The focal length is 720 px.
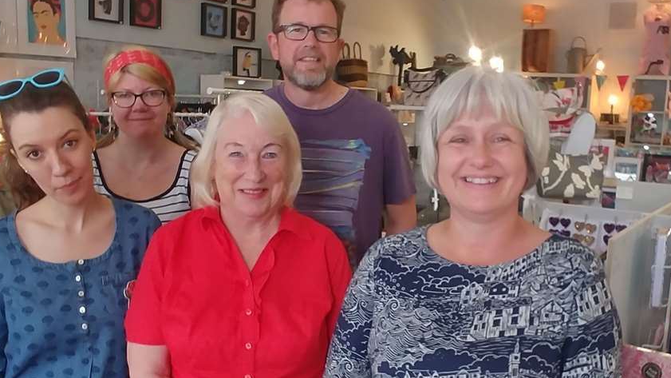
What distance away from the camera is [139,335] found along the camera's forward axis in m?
1.43

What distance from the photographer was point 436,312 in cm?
114

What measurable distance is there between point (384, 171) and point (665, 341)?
83 cm

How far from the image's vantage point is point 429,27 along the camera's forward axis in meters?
8.80

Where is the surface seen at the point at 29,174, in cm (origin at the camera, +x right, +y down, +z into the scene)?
(-69, -3, 167)

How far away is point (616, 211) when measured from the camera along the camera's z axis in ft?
6.32

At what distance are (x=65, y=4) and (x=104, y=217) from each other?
133 inches

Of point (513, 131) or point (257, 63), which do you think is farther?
point (257, 63)

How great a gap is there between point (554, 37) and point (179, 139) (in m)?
6.91

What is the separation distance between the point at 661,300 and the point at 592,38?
7.04 m

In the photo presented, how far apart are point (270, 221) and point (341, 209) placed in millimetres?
417

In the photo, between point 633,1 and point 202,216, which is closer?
point 202,216

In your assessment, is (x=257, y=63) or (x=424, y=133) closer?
(x=424, y=133)

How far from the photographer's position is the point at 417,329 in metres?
1.14

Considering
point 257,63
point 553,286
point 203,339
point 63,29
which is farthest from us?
point 257,63

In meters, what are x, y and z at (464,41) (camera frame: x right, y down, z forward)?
(1.64, -1.83, 9.04)

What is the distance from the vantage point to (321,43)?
1.81 meters

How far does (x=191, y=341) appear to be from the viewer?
1396 mm

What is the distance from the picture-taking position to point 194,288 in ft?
4.58

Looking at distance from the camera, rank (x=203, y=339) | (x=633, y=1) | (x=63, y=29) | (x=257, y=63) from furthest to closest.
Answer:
(x=633, y=1), (x=257, y=63), (x=63, y=29), (x=203, y=339)

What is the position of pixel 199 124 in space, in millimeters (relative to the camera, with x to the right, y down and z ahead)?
(-668, -317, 3652)

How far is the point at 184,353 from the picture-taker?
55.6 inches

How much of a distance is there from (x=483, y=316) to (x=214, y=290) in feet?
1.78
